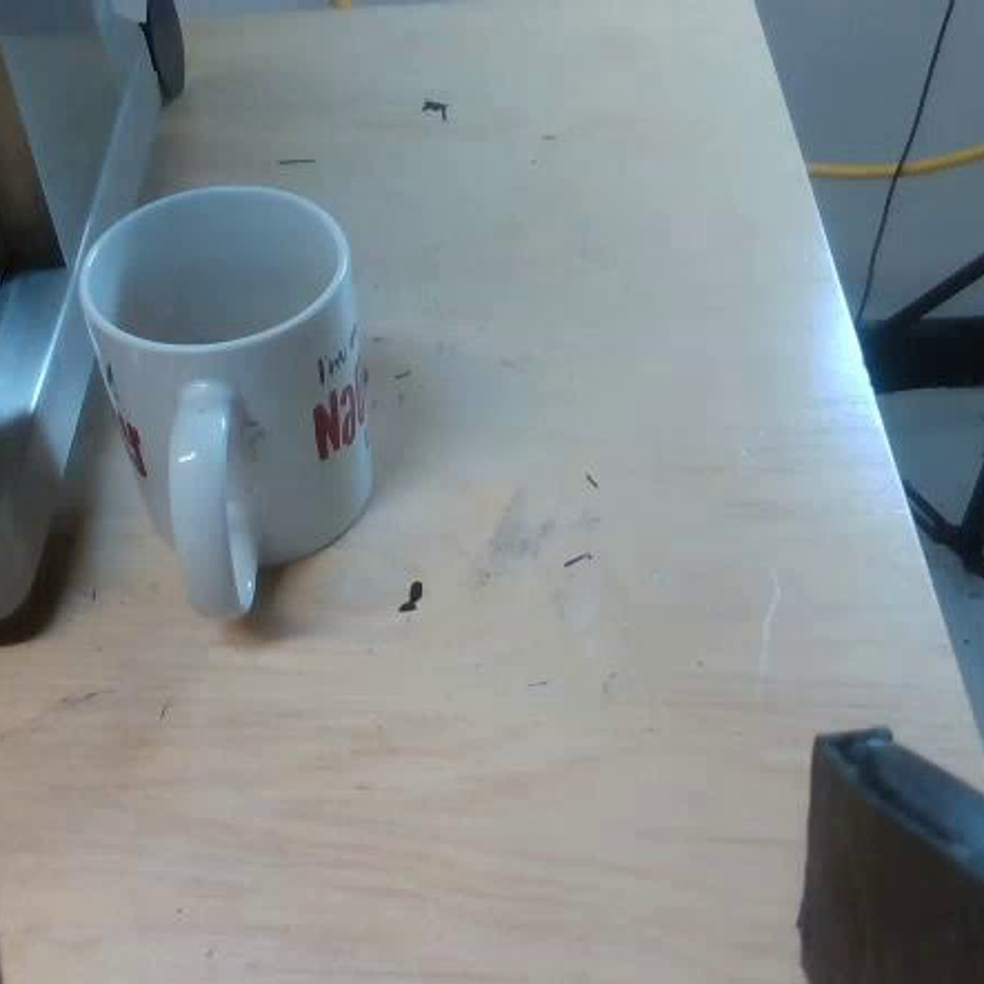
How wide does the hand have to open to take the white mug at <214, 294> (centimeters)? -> 7.7 centimeters.
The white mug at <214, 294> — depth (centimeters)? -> 45.2 centimeters.
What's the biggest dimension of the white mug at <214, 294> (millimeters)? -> 122 millimeters.
